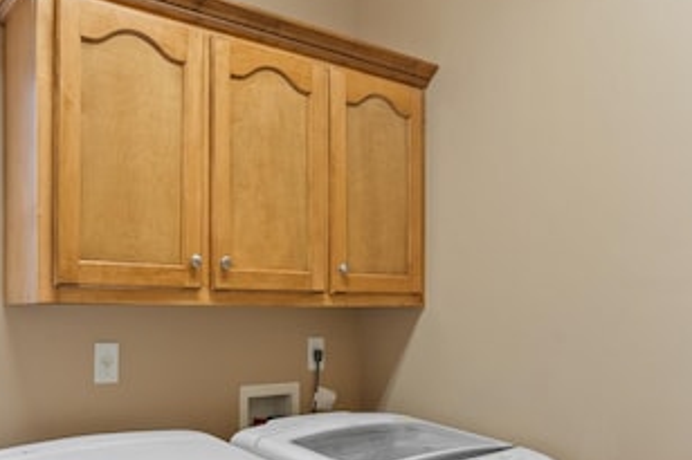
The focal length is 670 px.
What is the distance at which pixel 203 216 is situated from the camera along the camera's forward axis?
173 centimetres

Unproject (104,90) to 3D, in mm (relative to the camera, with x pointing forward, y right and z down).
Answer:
(1576, -583, -334)

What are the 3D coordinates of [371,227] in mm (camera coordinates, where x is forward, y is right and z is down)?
(2159, 68, 0)

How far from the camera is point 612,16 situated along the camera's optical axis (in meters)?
1.95

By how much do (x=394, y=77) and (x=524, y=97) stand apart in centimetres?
41

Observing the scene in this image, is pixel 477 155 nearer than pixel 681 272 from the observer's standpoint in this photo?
No

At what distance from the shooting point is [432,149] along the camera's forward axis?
235 cm

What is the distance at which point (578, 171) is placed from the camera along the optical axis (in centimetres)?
198

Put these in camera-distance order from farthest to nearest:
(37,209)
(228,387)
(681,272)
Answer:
(228,387)
(681,272)
(37,209)

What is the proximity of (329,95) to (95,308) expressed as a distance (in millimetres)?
934

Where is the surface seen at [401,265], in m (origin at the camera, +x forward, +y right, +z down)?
(2.24, 0.16, 0.12)

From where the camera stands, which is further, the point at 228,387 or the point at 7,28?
the point at 228,387

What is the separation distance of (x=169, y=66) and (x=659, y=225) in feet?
4.18

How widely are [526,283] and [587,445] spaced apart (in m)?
0.47

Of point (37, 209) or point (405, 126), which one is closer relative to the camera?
point (37, 209)

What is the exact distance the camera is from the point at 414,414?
90.1 inches

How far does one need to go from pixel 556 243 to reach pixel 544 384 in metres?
0.40

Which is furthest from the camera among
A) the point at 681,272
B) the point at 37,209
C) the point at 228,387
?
the point at 228,387

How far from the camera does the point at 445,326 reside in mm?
2235

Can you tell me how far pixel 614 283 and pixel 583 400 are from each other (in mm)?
321

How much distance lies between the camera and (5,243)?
1.65m

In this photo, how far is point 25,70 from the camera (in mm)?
1550

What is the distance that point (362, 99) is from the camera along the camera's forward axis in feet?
7.12
